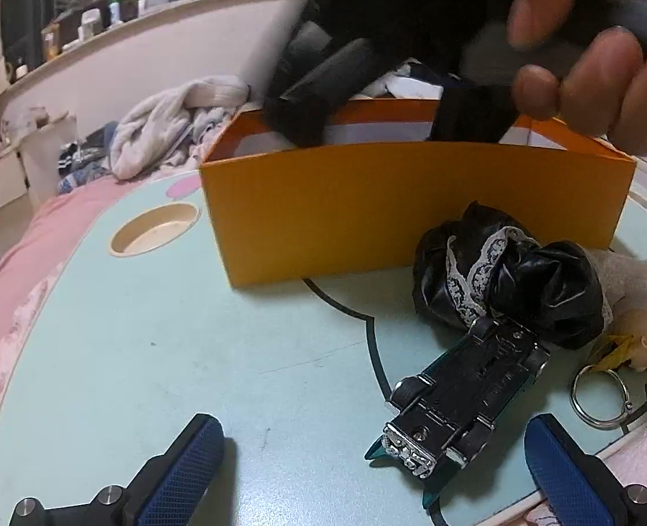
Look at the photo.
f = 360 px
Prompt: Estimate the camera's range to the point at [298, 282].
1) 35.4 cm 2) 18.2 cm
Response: 2

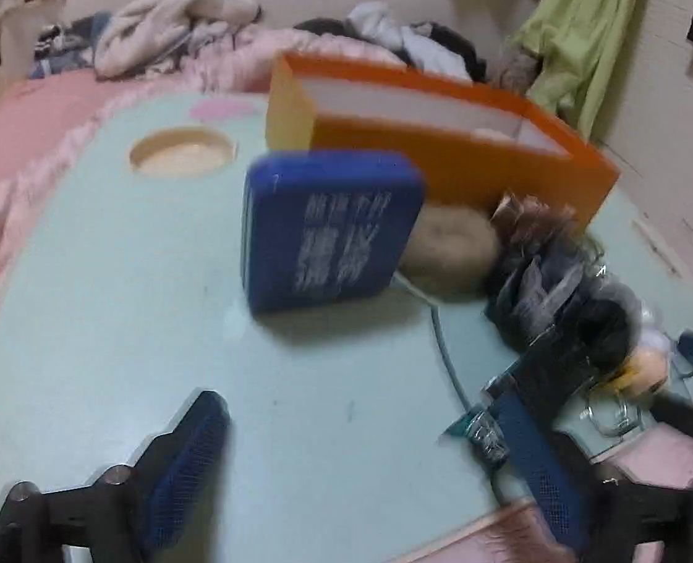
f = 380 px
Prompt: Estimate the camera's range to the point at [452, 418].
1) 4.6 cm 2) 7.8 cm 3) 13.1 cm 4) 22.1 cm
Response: 3

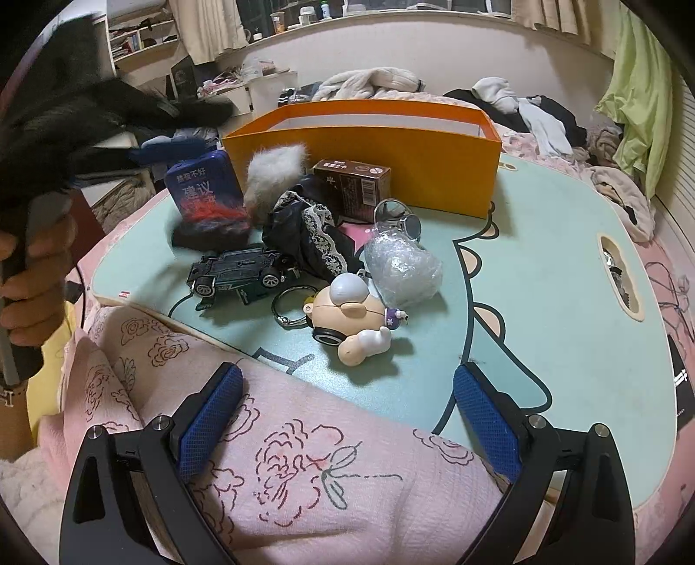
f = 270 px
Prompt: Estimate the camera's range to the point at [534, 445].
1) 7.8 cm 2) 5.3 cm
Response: 2

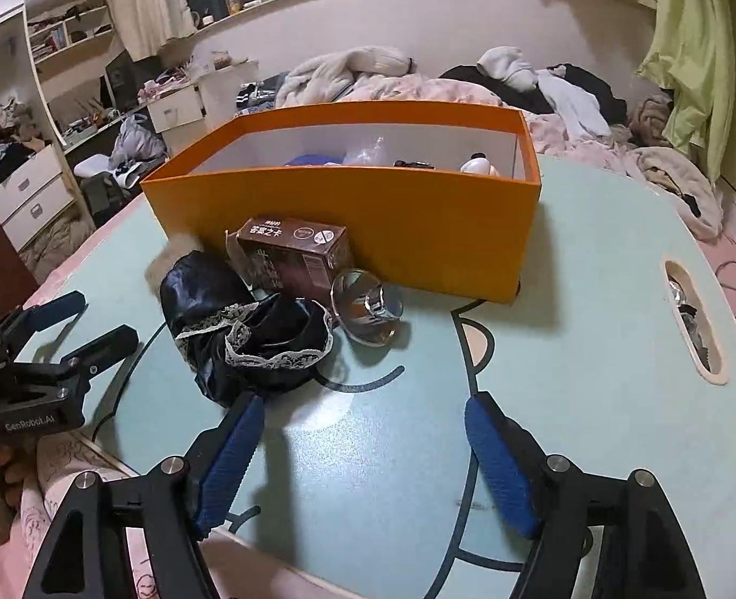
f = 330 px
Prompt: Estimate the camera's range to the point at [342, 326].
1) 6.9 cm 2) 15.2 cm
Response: 2

